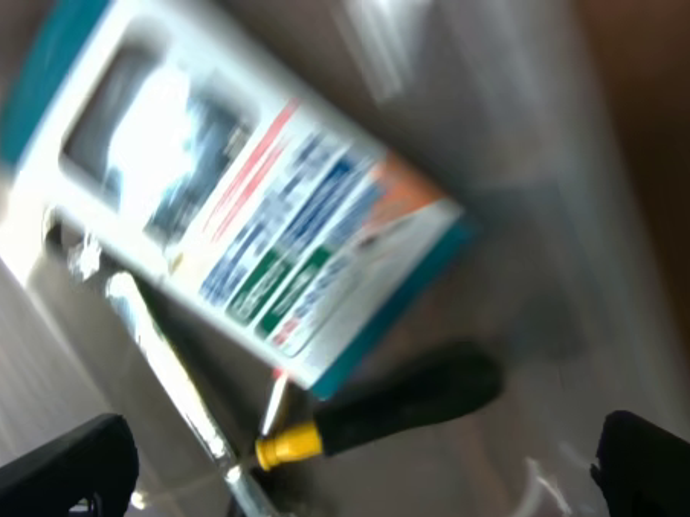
Prompt: What's the distance between the gripper's fingertips and the screwdriver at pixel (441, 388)? In centimetres, please. Format: JSON
Response: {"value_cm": 12.1}

